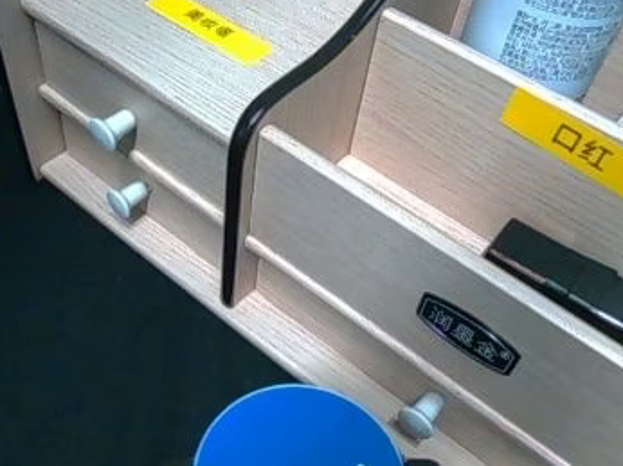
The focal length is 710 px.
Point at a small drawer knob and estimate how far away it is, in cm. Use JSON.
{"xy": [110, 130], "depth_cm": 24.1}
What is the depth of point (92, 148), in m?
0.284
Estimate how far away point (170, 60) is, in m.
0.232
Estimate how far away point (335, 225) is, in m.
0.203
